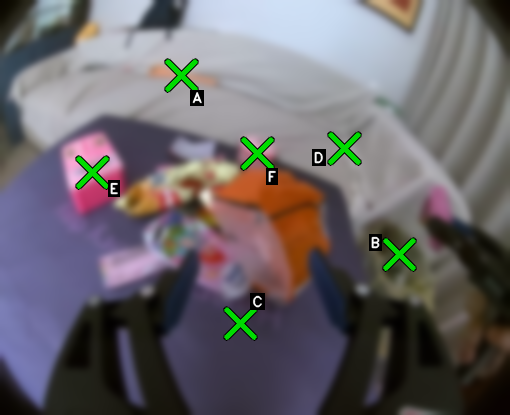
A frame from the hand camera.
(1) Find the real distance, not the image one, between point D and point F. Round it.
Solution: 20 in
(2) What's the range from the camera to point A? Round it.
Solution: 30 in
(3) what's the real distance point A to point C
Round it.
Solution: 40 in
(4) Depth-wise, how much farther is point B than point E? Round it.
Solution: 7 in
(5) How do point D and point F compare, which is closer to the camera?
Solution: Point F
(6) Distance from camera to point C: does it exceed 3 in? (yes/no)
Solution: Yes
